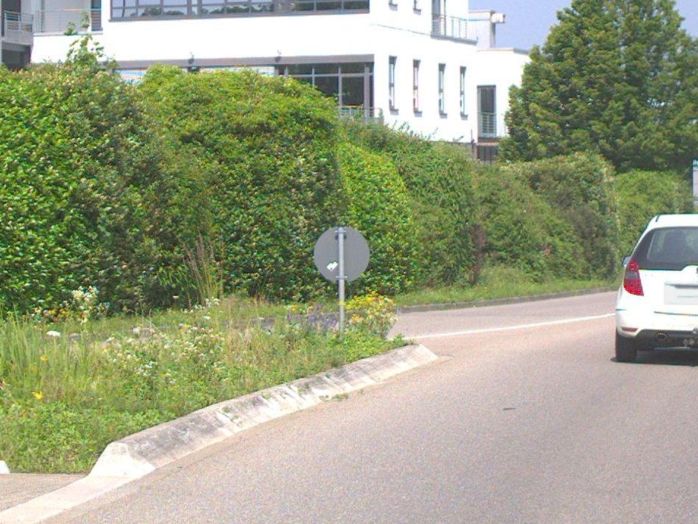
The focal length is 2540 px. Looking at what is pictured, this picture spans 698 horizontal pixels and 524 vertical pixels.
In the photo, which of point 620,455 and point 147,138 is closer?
point 620,455

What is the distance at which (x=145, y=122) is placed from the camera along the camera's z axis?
36618mm

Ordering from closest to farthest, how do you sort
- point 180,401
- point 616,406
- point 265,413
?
point 180,401 < point 265,413 < point 616,406

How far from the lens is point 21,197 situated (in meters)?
33.2

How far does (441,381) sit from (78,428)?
671cm

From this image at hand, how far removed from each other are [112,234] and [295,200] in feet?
22.7

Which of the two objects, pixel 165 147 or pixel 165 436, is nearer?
pixel 165 436

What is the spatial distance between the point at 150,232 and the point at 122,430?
69.3ft

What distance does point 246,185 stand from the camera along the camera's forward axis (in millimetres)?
41416

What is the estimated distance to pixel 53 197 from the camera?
3393 cm

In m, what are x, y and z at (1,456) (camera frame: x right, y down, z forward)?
(-2.12, 1.18, 15.47)

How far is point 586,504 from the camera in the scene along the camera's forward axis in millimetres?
13441

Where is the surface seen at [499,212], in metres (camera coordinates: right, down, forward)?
(3.25, -1.06, 55.05)

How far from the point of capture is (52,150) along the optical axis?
34.0 metres

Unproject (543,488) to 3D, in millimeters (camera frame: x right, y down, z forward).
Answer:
(1088, 1258, 14293)

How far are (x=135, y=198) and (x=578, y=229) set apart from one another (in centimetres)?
2993

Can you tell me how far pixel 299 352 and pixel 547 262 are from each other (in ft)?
126

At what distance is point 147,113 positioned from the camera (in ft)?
121

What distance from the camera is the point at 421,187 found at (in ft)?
160

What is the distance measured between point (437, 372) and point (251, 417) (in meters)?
5.72

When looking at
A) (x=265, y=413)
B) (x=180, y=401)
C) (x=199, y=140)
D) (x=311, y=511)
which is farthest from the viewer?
(x=199, y=140)

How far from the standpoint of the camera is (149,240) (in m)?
36.7

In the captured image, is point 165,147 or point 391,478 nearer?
point 391,478
